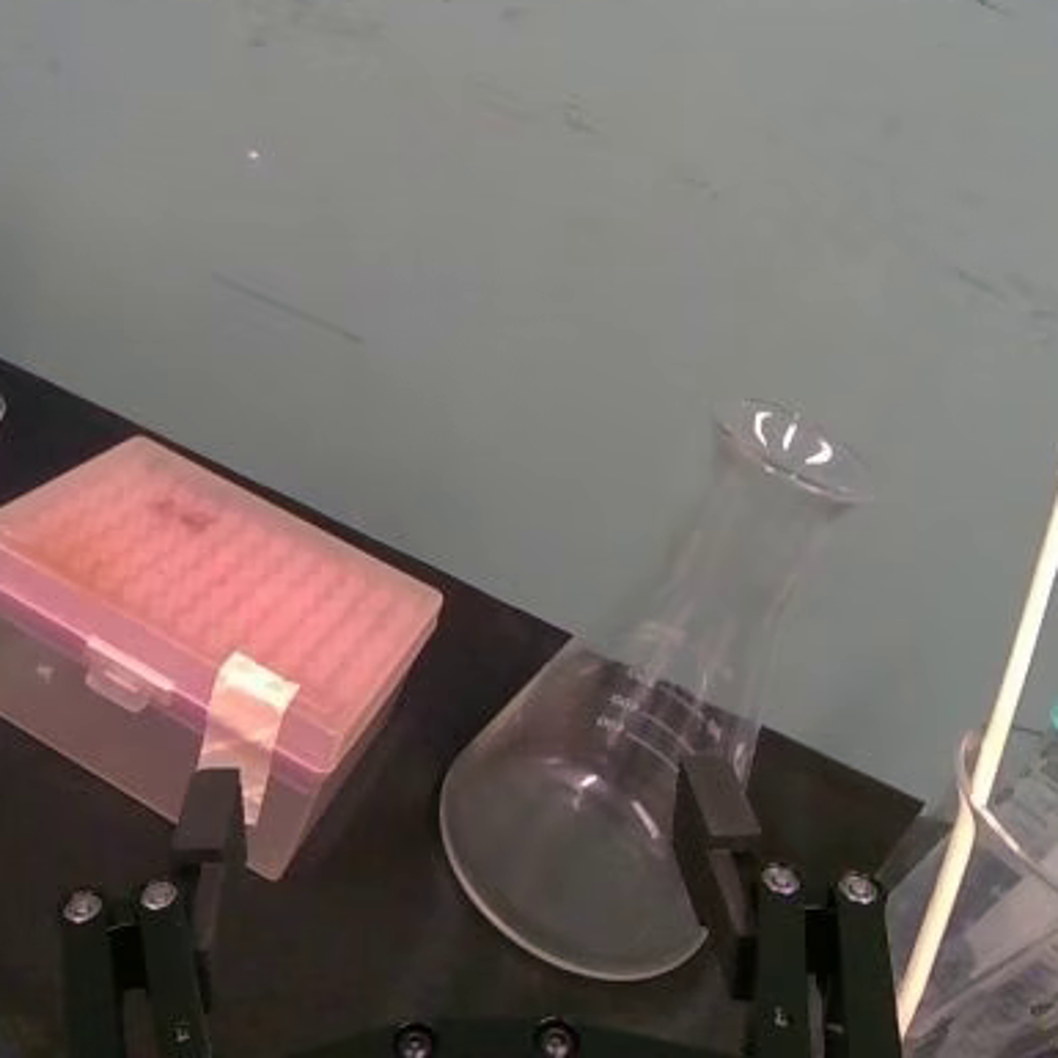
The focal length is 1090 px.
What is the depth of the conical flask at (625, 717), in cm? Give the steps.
Physical size ≈ 15.4 cm
Edge pixels: (540, 960), (733, 411)
Size in pixels = √((733 - 540)² + (960 - 411)²) = 582 px
Depth = focal length × physical size / size in pixels = 1090 × 15.4 / 582 = 28.8 cm
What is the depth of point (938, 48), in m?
0.554
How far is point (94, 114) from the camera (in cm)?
72.4
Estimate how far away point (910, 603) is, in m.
0.649
